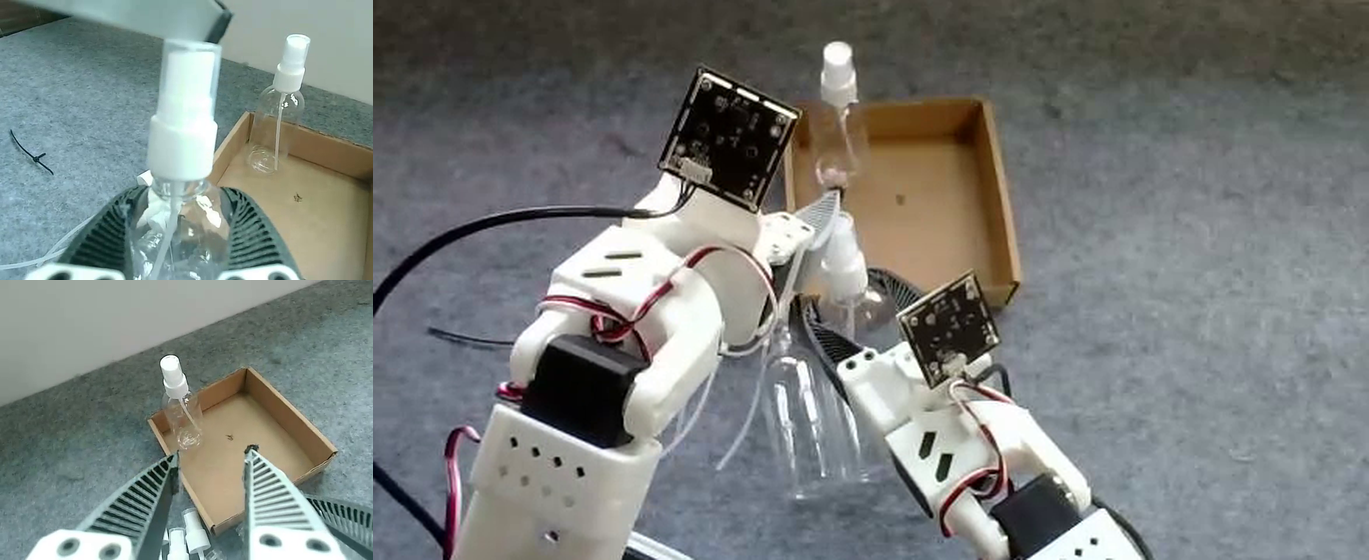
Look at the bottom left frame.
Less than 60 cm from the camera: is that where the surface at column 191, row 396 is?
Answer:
Yes
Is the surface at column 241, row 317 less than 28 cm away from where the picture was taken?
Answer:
No
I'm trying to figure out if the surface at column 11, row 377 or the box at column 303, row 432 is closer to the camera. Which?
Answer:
box at column 303, row 432
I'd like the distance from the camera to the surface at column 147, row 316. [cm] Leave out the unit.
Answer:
42.4
